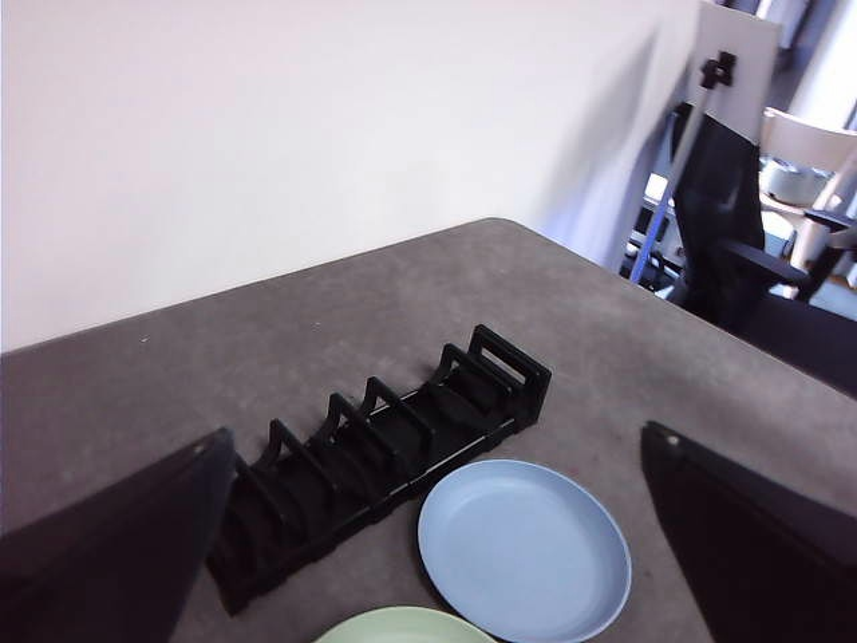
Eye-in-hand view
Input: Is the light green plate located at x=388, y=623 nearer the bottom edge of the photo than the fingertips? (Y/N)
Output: Y
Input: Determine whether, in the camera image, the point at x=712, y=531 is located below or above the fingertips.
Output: below
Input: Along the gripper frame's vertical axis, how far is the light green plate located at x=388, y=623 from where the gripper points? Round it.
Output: down by 33 cm
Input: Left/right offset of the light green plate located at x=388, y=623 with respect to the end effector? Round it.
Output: left by 4 cm
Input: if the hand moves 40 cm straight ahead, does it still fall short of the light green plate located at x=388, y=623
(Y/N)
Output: N
